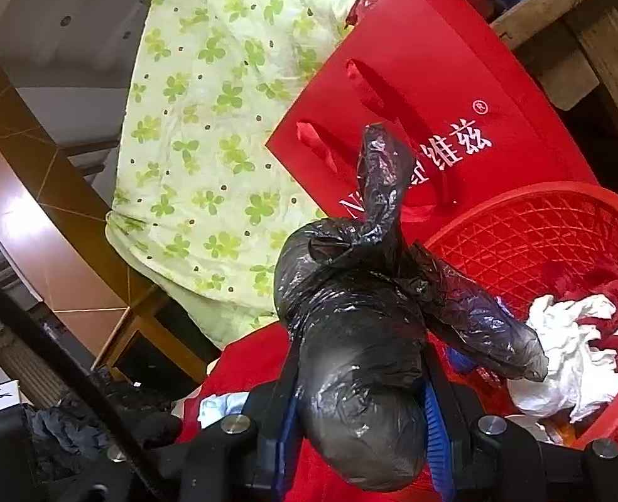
Operator: Estimate the camera's range to point (x=247, y=373). (Unit: metres) Roughly is fine. Return JSON.
Robot: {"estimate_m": 0.97}
Operator: What depth would a depth sensor at the camera report for the black bag at pixel (x=365, y=340), in metres? Roughly is fine. Return JSON.
Robot: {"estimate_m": 0.10}
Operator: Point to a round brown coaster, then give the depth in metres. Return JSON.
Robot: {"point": null, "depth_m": null}
